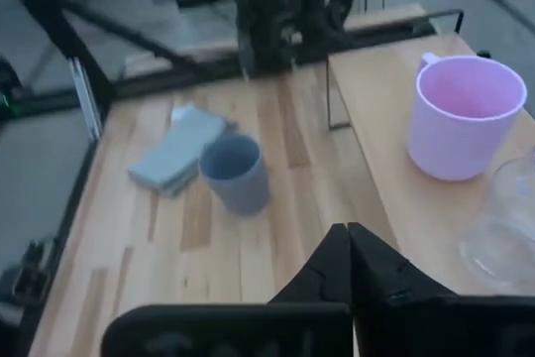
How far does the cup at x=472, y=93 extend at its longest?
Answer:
4.5 inches.
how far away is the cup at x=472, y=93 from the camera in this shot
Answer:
12.0 inches.
